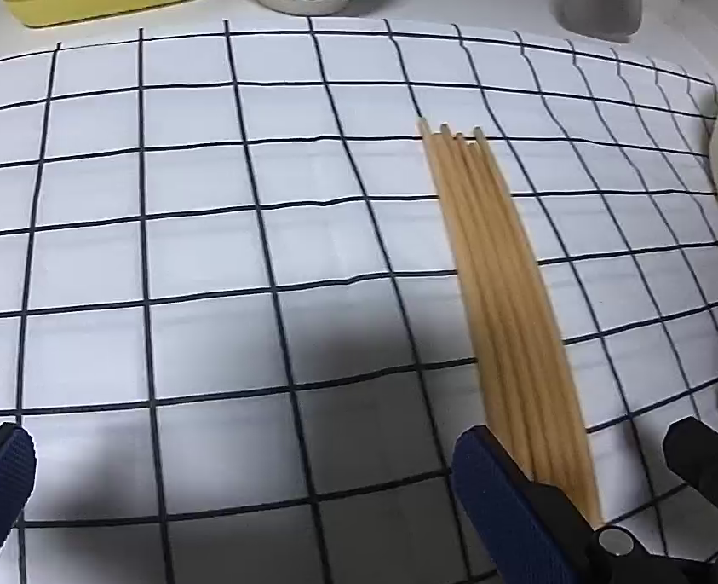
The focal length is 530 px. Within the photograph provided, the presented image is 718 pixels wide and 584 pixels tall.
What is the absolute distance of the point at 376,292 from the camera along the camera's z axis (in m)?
0.202

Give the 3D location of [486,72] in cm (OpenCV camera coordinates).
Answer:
(8.2, -13.0, 29.2)

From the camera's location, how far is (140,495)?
14.4cm

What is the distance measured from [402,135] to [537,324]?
113 mm

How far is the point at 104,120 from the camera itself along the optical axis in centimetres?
21.3

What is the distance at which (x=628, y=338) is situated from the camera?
222 mm

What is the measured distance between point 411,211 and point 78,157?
0.150 metres

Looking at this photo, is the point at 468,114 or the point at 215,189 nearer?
the point at 215,189

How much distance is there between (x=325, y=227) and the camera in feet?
0.697

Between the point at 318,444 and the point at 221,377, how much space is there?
40 millimetres

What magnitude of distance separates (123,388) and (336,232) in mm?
103

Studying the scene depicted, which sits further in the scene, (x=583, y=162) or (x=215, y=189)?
(x=583, y=162)

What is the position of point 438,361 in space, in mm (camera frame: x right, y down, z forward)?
(30, 25, 192)

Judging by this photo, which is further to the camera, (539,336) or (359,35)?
(359,35)

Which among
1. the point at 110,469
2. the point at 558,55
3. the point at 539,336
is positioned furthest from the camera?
the point at 558,55

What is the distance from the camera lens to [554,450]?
18.2 cm

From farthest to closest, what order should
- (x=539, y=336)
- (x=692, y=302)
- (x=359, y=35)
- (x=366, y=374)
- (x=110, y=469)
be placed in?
(x=359, y=35), (x=692, y=302), (x=539, y=336), (x=366, y=374), (x=110, y=469)

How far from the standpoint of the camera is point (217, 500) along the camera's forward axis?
149mm

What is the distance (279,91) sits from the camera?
0.247 meters

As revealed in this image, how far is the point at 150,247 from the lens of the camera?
18.9cm

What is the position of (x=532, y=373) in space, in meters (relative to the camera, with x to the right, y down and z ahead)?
(0.070, 0.032, 0.197)

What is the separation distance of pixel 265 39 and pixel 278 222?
0.119m

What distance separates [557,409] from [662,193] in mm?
184
